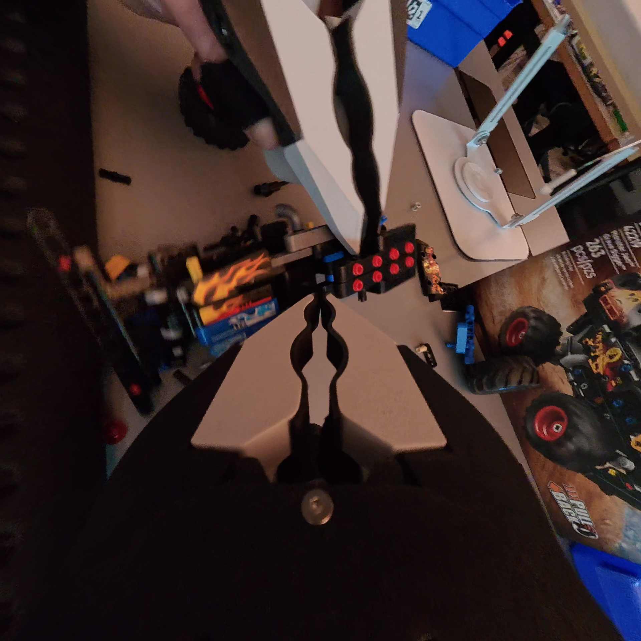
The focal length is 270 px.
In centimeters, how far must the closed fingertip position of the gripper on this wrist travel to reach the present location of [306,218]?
11.2

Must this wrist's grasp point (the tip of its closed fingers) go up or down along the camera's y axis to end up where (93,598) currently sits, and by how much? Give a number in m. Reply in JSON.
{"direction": "down", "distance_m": 0.055}

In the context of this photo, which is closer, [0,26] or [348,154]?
[348,154]

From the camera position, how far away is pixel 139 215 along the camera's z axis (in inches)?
6.91

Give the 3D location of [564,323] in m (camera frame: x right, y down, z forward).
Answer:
(0.204, 0.002, 0.225)

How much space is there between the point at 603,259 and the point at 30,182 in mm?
363

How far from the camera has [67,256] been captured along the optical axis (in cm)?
13.2

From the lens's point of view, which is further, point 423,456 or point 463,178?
point 463,178

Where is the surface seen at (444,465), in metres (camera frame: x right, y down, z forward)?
(0.028, 0.032, 0.060)

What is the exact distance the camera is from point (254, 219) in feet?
0.669

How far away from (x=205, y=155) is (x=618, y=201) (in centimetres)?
154.7

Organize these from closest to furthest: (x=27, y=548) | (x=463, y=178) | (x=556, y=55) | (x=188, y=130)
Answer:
(x=27, y=548) < (x=188, y=130) < (x=463, y=178) < (x=556, y=55)

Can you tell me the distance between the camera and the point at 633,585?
21.3 centimetres

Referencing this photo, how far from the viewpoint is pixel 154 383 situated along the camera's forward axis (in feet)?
0.455

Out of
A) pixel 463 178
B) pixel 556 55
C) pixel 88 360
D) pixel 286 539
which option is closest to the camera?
pixel 286 539

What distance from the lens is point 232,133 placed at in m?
0.205

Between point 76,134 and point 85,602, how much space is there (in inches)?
8.57

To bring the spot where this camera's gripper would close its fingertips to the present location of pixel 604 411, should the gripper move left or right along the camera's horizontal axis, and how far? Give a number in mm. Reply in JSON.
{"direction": "right", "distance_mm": 225}

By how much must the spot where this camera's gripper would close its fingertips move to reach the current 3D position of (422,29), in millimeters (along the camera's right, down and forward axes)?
(155, -428, 257)

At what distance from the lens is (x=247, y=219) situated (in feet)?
0.689

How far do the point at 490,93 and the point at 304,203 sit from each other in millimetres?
553

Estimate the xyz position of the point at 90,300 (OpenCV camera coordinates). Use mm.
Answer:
(-102, -9, 119)

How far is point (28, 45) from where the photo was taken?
15.4 centimetres

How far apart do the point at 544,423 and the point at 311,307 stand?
27.1 centimetres

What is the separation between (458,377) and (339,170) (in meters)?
0.228

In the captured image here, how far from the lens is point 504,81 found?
2.010 meters
